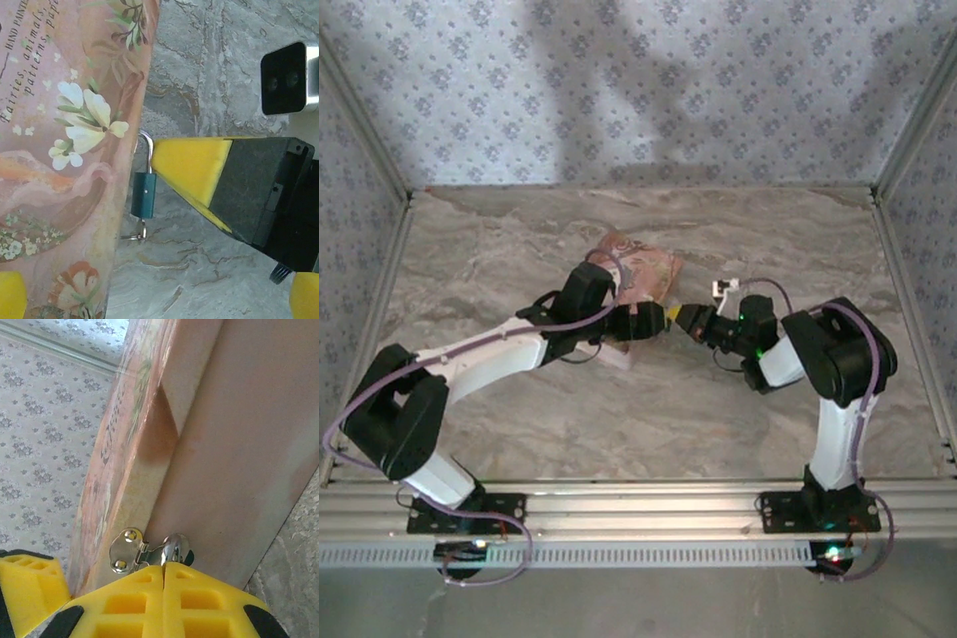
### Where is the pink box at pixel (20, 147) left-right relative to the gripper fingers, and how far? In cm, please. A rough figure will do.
5cm to the left.

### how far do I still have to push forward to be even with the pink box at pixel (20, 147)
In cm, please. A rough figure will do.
3cm.

